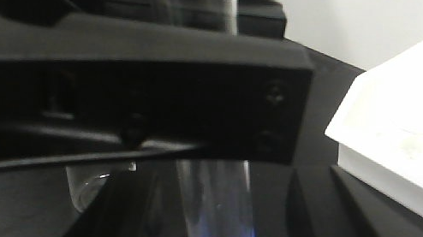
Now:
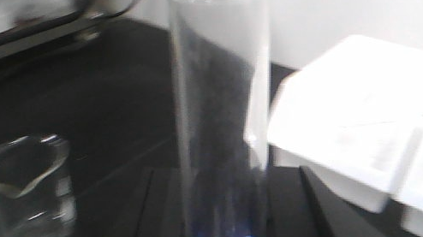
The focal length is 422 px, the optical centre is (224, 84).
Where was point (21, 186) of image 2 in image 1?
hidden
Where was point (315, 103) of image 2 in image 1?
[384, 107]
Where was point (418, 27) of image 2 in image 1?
out of view
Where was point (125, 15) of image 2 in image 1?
out of view
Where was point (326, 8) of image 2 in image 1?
[403, 8]
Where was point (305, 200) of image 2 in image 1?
on the gripper
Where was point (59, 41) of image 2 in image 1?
hidden
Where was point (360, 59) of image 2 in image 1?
out of view
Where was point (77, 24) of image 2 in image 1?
hidden
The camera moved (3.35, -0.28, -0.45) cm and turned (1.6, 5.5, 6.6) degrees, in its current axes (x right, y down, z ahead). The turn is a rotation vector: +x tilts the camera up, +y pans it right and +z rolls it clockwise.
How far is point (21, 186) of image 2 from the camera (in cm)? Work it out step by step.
In image 1: hidden, so can't triangulate
Depth ≈ 43.6 cm
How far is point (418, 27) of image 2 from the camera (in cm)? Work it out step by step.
In image 1: out of view, so can't triangulate
Depth ≈ 62.3 cm
